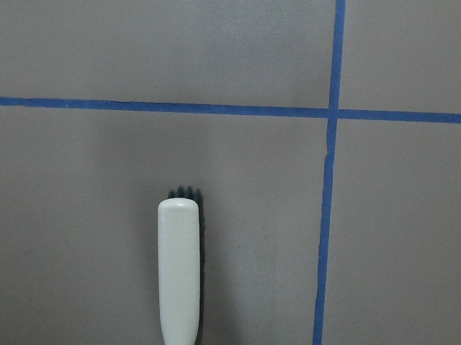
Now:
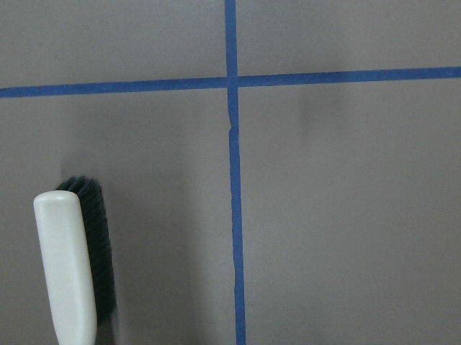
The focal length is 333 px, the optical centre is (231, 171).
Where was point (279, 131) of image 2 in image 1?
[371, 160]
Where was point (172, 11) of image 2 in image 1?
[286, 47]
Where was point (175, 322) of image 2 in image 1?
[256, 328]
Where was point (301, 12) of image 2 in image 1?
[400, 58]
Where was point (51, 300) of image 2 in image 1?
[162, 298]
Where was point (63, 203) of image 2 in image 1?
[183, 210]
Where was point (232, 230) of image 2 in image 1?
[319, 246]
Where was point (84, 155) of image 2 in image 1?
[191, 168]
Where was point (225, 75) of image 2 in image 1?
[327, 106]
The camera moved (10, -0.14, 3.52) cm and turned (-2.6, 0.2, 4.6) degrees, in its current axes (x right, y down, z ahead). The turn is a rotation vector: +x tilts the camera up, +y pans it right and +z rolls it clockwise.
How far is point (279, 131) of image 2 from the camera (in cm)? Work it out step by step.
Same point in image 1: (371, 160)
Lens distortion: small
Corrected for the turn = (371, 160) rotated by (2.6, -0.2, -4.6) degrees = (368, 134)
Parallax in x = 368 - 279 = 89 px
Pixels from centre = 368 - 231 = 137 px
Depth = (focal length × move right - pixels from centre × move ahead) / parallax = (333 × 10 - 137 × 3.52) / 89 = (3330 - 482.24) / 89 = 2847.76 / 89 = 32.0 cm
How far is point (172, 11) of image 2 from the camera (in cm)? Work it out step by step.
Same point in image 1: (286, 47)
Lens distortion: small
Corrected for the turn = (286, 47) rotated by (2.6, -0.2, -4.6) degrees = (275, 25)
Parallax in x = 275 - 172 = 103 px
Pixels from centre = 275 - 231 = 44 px
Depth = (focal length × move right - pixels from centre × move ahead) / parallax = (333 × 10 - 44 × 3.52) / 103 = (3330 - 154.88) / 103 = 3175.12 / 103 = 30.8 cm
